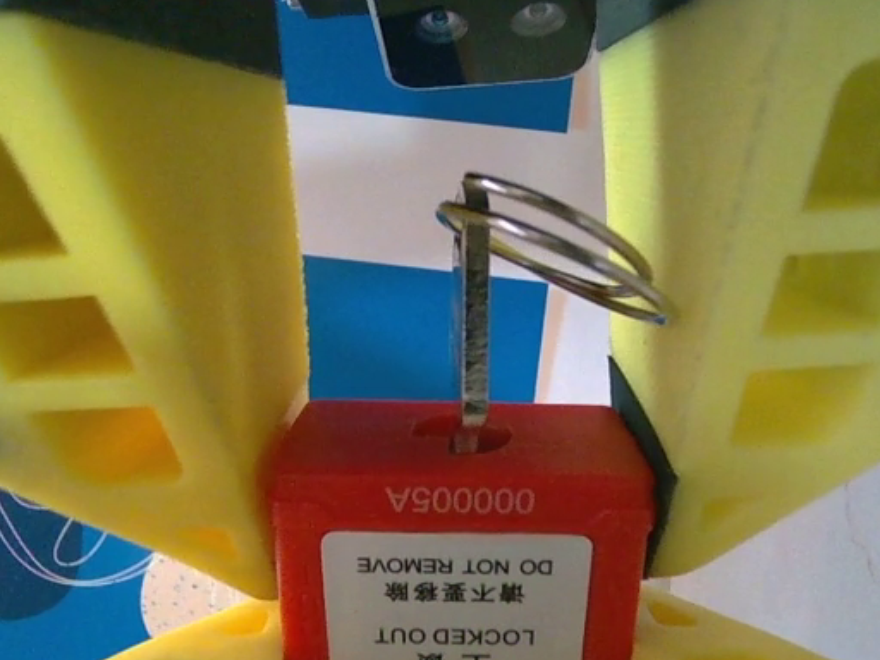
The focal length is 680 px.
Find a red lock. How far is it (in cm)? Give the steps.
Location: (459, 590)
Edge pixels: (281, 595), (636, 595)
Apparent size = 636 - 281 = 355 px
True size ≈ 3.6 cm
Depth = focal length · true size / apparent size = 680 · 3.6 / 355 = 6.9 cm
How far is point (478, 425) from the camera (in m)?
0.07
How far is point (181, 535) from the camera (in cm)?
6.7
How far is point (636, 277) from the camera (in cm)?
6.3
